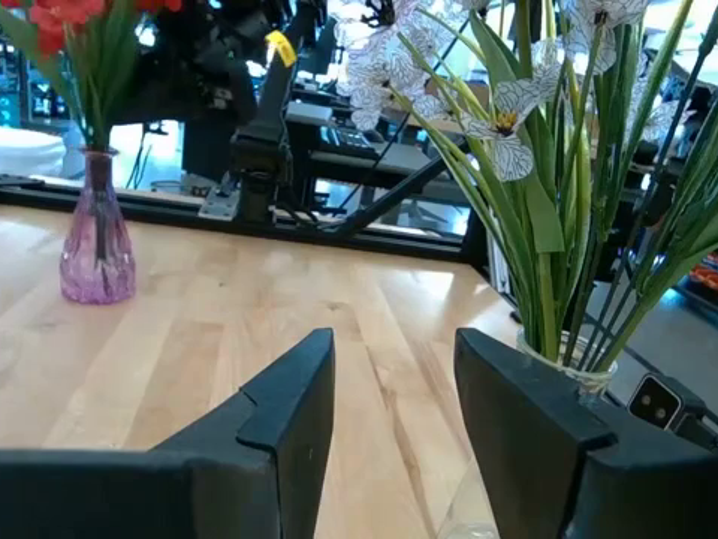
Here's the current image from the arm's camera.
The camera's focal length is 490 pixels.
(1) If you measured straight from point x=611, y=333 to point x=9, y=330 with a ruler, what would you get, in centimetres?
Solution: ~44.8 cm
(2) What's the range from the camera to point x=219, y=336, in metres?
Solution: Maybe 0.457 m.
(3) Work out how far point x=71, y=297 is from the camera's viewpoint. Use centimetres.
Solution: The depth is 46.4 cm.
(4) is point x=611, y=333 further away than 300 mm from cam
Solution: no
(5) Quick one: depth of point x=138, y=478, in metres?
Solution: Roughly 0.035 m.
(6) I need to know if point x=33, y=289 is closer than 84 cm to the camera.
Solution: yes
